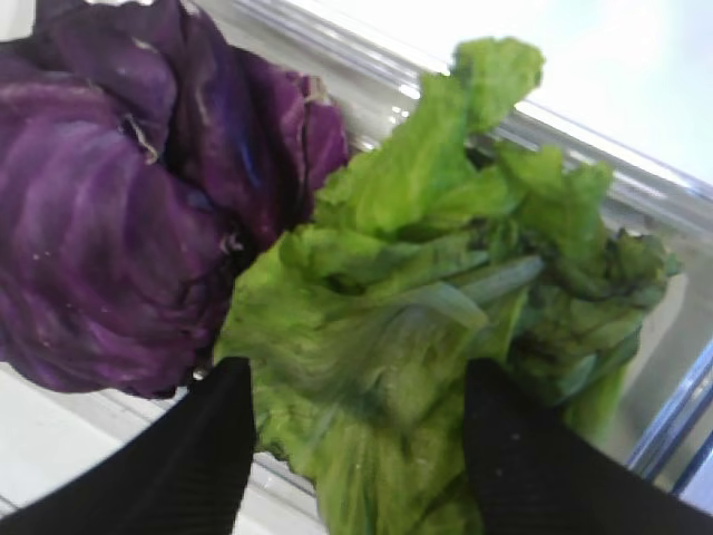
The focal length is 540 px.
Query: Give an estimate of the distance between the spot located at [111, 222] and the spot located at [433, 291]. (in millimetres) Use a full sentence.
Result: The vector from the spot located at [111, 222] to the spot located at [433, 291] has a length of 73 mm.
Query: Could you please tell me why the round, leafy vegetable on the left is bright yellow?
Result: The round, leafy vegetable on the left is actually purple, not bright yellow.
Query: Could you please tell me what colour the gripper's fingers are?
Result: Black
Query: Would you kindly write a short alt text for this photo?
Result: A gripper's two fingers reach towards leafy vegetables in a clear container.
Query: Is it point [36, 446] or point [316, 448] that's closer to the camera? Use a full sentence.
Result: Weighing point [36, 446] against point [316, 448] for camera distance, the nearer is point [316, 448].
